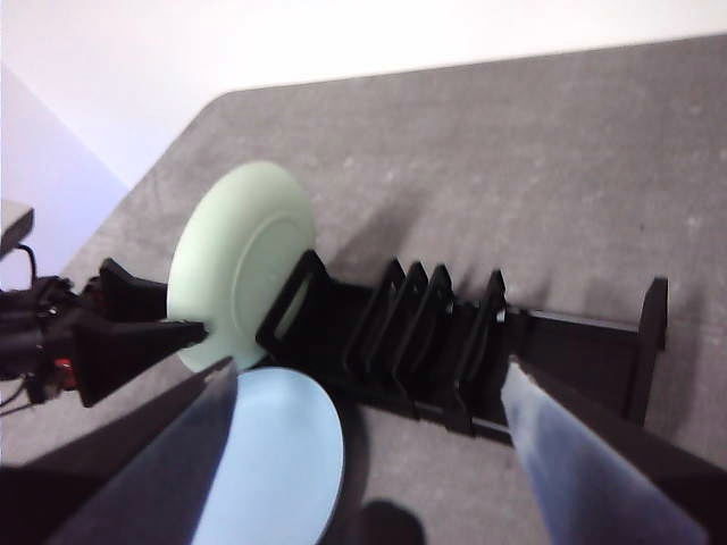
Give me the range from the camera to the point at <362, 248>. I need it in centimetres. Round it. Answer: 58
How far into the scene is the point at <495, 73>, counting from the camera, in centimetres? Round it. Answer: 69
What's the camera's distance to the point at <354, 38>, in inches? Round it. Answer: 31
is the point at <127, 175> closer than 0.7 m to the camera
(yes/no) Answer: no
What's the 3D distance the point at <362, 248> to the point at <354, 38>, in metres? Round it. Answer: 0.39
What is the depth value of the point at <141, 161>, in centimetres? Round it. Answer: 137
